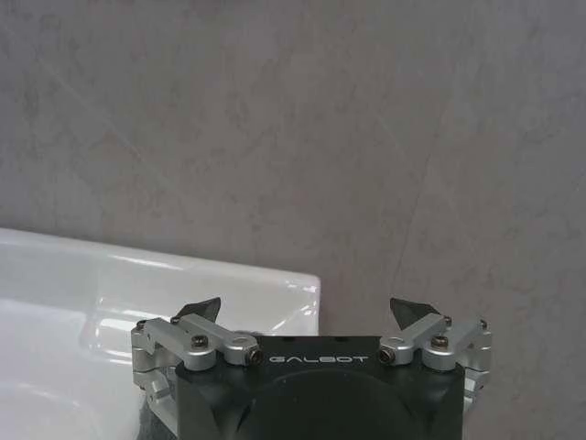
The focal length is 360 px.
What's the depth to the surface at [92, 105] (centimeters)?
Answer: Approx. 31.5 cm
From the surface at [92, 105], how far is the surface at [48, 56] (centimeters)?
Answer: Approx. 5.0 cm
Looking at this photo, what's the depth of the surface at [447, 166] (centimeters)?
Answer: Approx. 33.1 cm
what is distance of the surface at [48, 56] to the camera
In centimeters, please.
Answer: Approx. 29.9 cm
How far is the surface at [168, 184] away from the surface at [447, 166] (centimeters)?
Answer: Approx. 26.5 cm
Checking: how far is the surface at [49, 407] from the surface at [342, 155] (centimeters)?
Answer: Approx. 31.5 cm
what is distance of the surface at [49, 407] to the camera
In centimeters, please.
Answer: Approx. 26.6 cm
